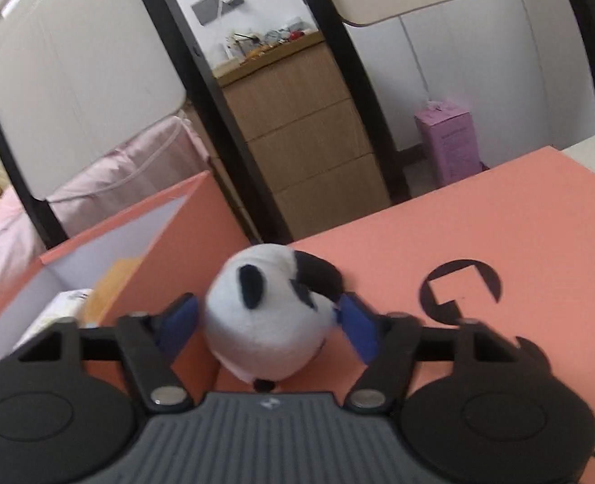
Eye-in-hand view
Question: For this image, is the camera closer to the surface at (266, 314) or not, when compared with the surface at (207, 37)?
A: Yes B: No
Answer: A

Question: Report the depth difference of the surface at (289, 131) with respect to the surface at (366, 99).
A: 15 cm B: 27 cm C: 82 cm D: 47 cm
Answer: D

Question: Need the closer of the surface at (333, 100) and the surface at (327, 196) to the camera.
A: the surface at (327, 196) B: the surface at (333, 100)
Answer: B

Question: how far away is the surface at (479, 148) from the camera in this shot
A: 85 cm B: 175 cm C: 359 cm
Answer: A

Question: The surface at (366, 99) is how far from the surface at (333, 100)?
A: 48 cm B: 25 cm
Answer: A

